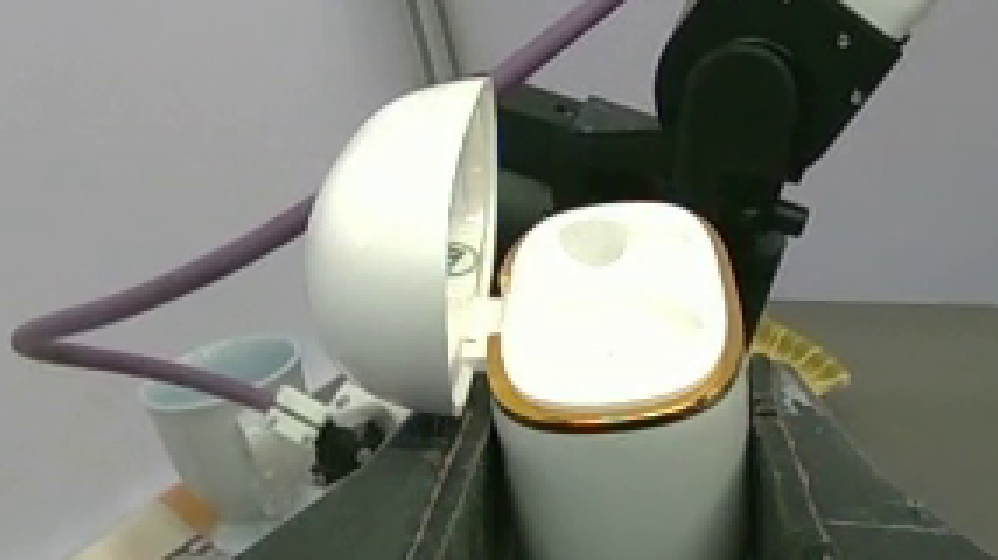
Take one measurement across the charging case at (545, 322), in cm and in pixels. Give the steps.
Real size ≈ 5.6 cm
Edge pixels: (372, 116), (745, 558)
Size in the image = √((745 − 372)² + (558 − 116)²) = 578 px
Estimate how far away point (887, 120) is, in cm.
88.3
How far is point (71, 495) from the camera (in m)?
0.801
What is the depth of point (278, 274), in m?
0.934
